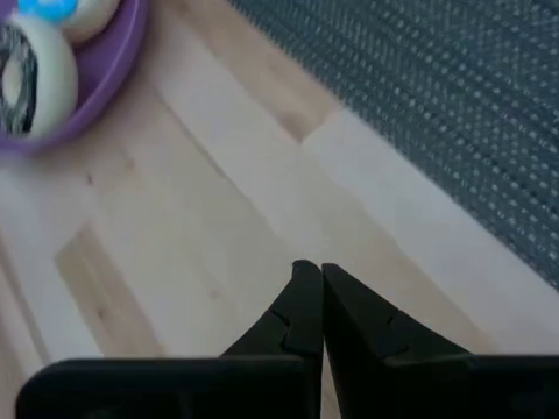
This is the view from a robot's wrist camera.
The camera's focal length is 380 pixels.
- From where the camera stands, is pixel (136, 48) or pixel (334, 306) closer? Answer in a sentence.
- Pixel (334, 306) is closer to the camera.
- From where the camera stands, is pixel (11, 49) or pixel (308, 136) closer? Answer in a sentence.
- Pixel (308, 136) is closer to the camera.
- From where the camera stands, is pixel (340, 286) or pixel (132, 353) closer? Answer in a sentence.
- Pixel (340, 286) is closer to the camera.
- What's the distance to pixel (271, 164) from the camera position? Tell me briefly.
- Maybe 21.6 cm.
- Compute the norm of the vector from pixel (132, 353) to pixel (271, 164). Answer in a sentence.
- My estimate is 14.0 cm.
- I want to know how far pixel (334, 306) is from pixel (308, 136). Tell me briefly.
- About 14.2 cm apart.
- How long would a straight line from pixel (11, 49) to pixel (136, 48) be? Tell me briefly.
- Close to 7.7 cm.
